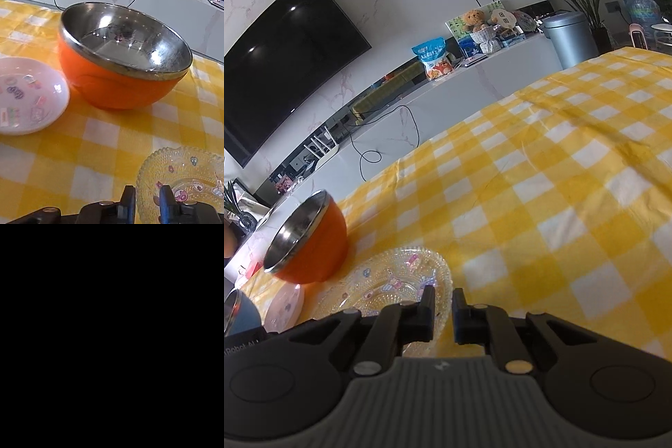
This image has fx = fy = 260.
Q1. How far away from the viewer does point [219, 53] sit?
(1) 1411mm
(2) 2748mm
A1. (1)

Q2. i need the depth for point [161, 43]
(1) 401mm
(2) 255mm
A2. (2)

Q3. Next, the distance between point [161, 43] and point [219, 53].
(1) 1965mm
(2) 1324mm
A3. (2)

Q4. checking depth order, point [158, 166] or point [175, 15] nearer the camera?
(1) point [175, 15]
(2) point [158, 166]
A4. (2)

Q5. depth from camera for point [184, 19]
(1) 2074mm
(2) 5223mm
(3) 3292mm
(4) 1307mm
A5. (4)

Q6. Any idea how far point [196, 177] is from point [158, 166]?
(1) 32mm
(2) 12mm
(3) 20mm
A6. (1)

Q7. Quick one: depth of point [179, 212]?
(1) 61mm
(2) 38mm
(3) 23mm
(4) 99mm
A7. (4)

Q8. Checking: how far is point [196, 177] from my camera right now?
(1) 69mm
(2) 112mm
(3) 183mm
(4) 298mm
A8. (3)

